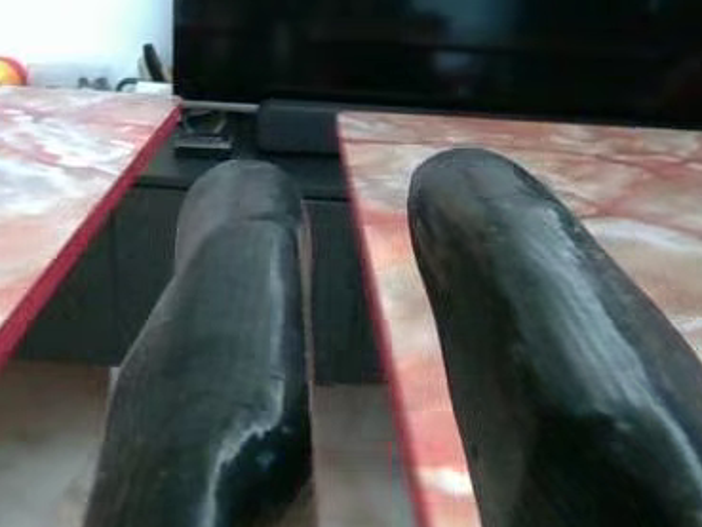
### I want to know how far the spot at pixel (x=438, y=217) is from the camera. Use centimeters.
9.0

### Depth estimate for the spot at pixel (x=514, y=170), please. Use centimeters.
9.3

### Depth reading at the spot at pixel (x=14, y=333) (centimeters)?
42.5

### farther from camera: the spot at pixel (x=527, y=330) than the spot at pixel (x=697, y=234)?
No

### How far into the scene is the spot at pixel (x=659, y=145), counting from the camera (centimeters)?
108.5

